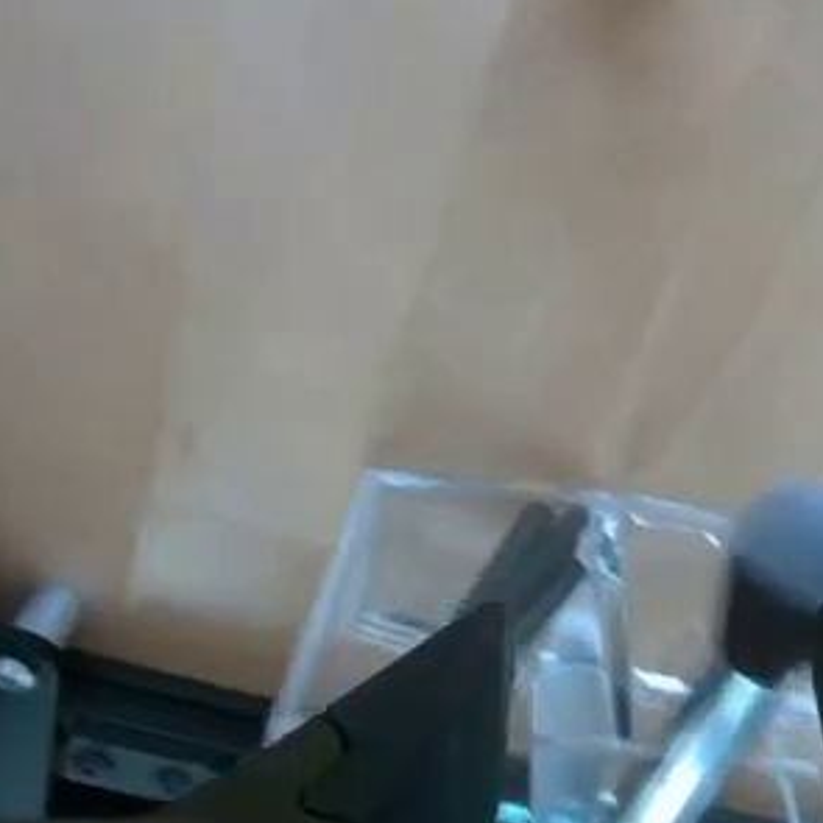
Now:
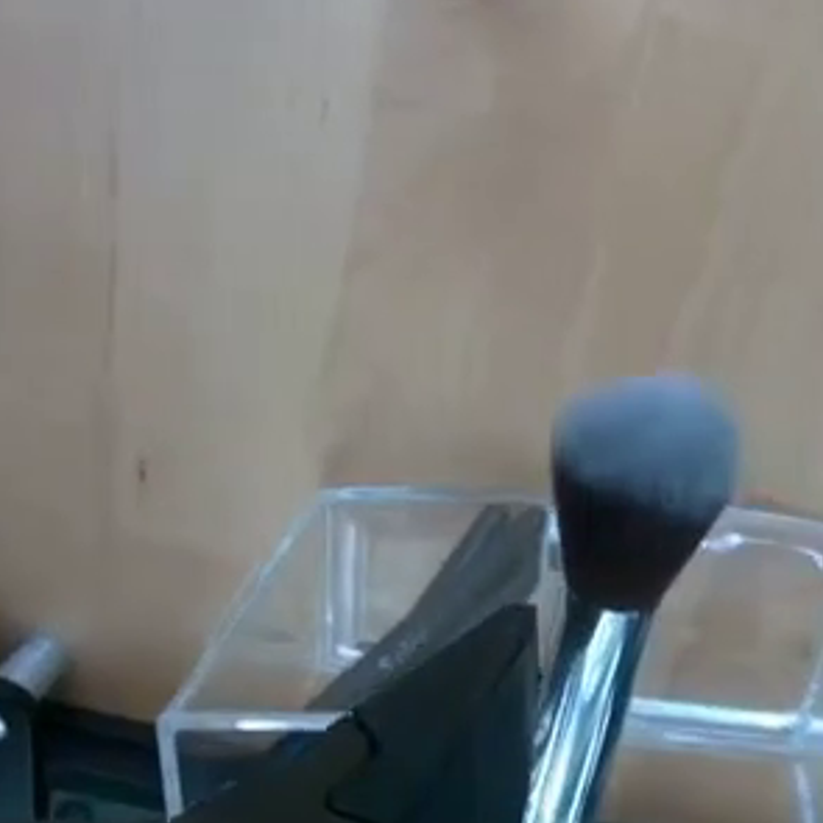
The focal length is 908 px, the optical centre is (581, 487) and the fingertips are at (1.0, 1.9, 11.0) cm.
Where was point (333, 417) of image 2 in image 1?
[384, 404]
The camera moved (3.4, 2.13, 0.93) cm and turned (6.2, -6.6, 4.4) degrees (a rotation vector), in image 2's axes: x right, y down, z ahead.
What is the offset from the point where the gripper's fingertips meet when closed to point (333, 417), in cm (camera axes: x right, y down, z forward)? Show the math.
Match in image 1: (384, 404)
Lens distortion: small
With the camera's turn undone = (384, 404) rotated by (-6.2, 6.6, -4.4) degrees = (490, 514)
Parallax in x = 490 - 333 = 157 px
Pixels from centre = 490 - 581 = -91 px
Depth = (focal length × move right - pixels from centre × move ahead) / parallax = (908 × 3.4 - (-91) × 0.93) / 157 = (3087.2 - (-84.63)) / 157 = 3171.83 / 157 = 20.2 cm
Right of the camera = (x - centre x) × depth / focal length = (333 - 581) × 20.2 / 908 = -5.5 cm
Down from the camera = (y - centre y) × depth / focal length = (417 - 487) × 20.2 / 908 = -1.6 cm
From the fingertips = (right, down, depth) - fingertips = (-5.5, -1.6, 20.2) - (1.0, 1.9, 11.0) = (-6.5, -3.5, 9.2) cm
Is that point where the fingertips would close? no
